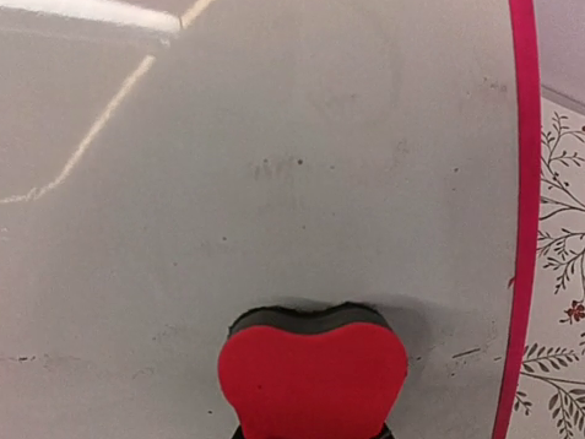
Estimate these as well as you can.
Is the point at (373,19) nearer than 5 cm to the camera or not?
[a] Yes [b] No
[b]

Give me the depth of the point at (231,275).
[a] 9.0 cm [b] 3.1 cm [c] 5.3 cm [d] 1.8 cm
[a]

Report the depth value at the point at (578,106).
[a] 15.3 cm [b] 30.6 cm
[b]

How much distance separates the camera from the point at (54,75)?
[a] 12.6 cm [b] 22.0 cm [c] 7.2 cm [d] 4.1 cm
[c]

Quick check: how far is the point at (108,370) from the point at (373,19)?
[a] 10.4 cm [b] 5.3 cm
[a]

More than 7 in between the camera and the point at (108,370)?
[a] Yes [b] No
[b]

